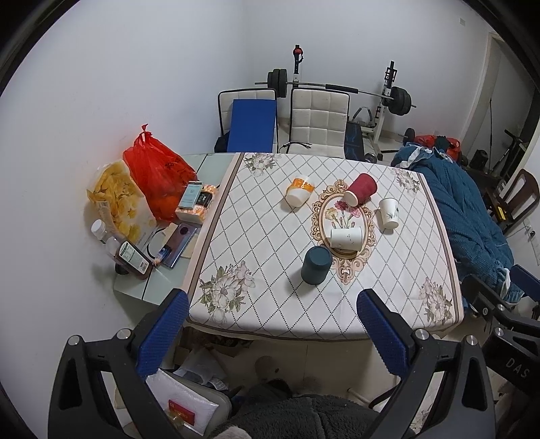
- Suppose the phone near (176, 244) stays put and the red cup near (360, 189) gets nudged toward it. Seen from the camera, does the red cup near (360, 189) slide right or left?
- Left
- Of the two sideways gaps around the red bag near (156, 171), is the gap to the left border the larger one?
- No
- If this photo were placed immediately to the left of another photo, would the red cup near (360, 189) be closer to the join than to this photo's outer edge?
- Yes
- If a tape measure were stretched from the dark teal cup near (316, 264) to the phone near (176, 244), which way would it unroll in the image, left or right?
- Left
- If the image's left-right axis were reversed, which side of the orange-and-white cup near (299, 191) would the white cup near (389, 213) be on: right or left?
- Left
